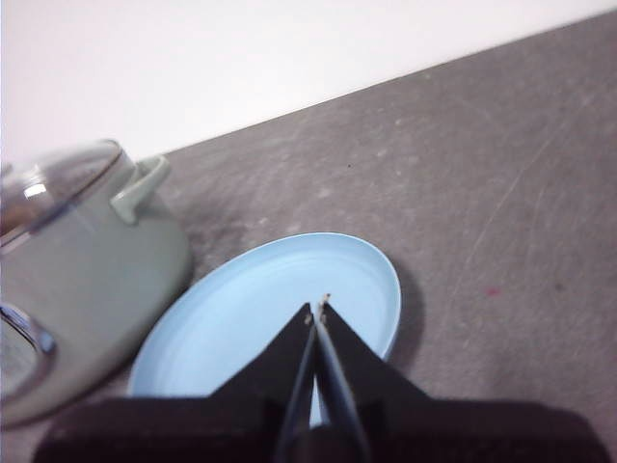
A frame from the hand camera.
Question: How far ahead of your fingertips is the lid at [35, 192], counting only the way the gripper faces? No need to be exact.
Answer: Roughly 12 in.

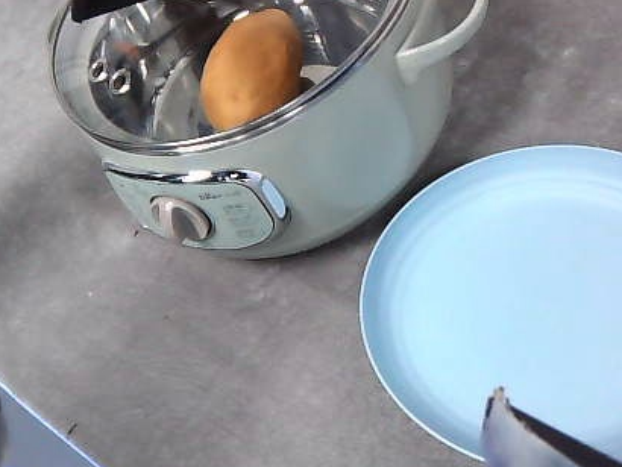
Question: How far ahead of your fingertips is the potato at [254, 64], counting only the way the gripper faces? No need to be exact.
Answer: Roughly 13 in.

